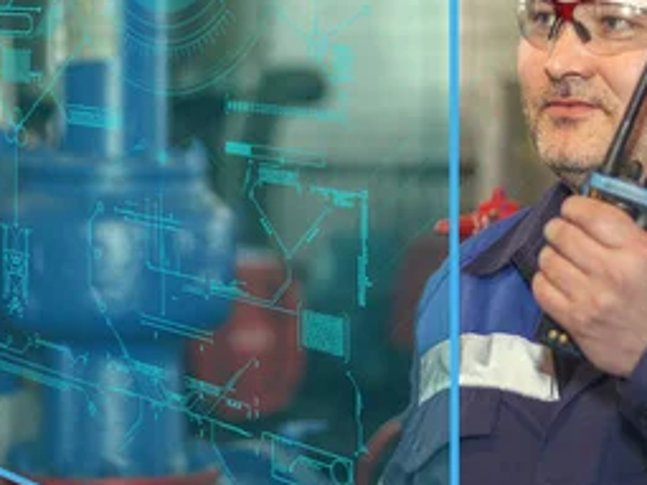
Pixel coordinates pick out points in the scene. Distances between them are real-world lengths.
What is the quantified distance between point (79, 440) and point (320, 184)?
0.51 m

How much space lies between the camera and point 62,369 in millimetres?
1549

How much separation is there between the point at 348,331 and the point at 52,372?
20.3 inches

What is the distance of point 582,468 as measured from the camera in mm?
1249

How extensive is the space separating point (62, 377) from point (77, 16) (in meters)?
0.35

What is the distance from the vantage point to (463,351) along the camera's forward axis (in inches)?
52.9

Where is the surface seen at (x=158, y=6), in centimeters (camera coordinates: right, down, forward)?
(-14, -21, 137)

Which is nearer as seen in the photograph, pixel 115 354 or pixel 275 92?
pixel 275 92

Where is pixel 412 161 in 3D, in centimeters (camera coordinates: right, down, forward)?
(6, -5, 104)

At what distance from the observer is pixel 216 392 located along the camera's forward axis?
4.38 feet

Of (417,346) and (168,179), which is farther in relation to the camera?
(168,179)

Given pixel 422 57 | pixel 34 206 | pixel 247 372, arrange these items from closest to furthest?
pixel 422 57, pixel 247 372, pixel 34 206

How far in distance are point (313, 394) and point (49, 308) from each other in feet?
1.44

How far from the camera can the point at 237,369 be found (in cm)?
132

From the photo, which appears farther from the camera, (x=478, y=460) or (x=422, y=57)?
(x=478, y=460)

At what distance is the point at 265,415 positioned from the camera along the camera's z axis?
1.27m

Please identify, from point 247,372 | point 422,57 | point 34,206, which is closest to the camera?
point 422,57

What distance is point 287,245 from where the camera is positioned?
120 cm

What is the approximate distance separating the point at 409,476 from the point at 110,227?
0.45 metres

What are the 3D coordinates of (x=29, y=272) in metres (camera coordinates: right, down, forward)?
(-0.29, 0.03, 1.58)

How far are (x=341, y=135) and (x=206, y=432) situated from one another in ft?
1.14

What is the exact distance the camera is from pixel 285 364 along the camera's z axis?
123cm

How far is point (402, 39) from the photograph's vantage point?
1.08 meters
